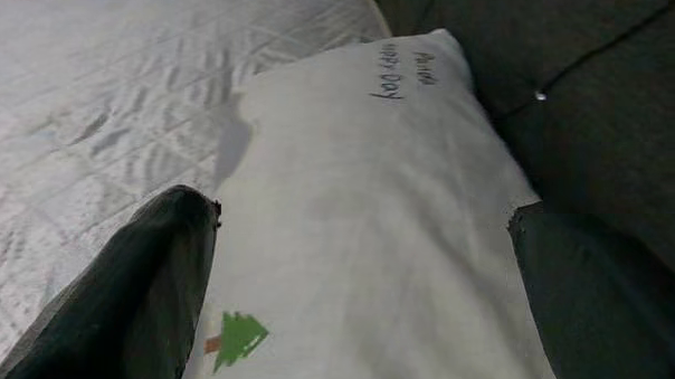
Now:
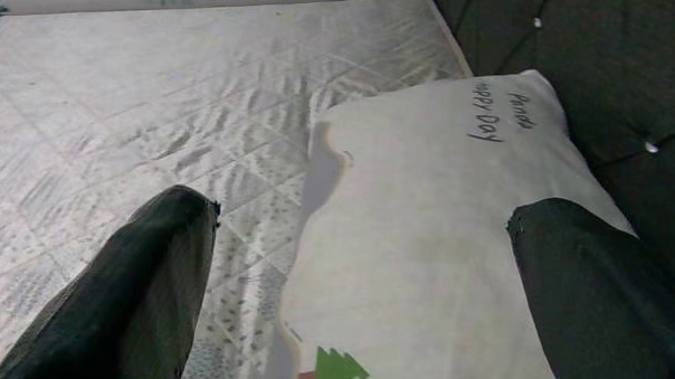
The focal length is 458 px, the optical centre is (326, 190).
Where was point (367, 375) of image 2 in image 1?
[267, 333]
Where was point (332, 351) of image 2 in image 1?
[236, 314]
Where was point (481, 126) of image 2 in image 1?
[383, 85]
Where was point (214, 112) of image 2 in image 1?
[131, 92]
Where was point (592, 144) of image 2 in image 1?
[493, 97]
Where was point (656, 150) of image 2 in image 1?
[544, 97]
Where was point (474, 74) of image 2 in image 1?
[395, 38]
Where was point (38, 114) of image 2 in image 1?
out of view
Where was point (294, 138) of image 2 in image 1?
[216, 112]
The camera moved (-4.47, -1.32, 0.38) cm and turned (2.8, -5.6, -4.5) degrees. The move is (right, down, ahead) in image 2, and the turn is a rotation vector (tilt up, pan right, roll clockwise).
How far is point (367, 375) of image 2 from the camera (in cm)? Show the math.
Match in image 1: (267, 333)
Lens distortion: small
With the camera's turn undone = (267, 333) rotated by (-2.8, 5.6, 4.5) degrees = (299, 353)
Shift in x = 299 - 367 = -68 px
Pixels from centre = 299 - 326 = -27 px
Depth = (focal length * move right - pixels from centre * move ahead) / shift = (458 * (-4.47) - (-27) * 0.38) / (-68) = (-2047.26 - (-10.26)) / (-68) = -2037 / (-68) = 30.0 cm
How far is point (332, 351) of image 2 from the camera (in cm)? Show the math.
Match in image 1: (236, 314)
Lens distortion: small
With the camera's turn undone = (236, 314) rotated by (-2.8, 5.6, 4.5) degrees = (271, 331)
Shift in x = 271 - 332 = -61 px
Pixels from centre = 271 - 326 = -55 px
Depth = (focal length * move right - pixels from centre * move ahead) / shift = (458 * (-4.47) - (-55) * 0.38) / (-61) = (-2047.26 - (-20.9)) / (-61) = -2026.36 / (-61) = 33.2 cm
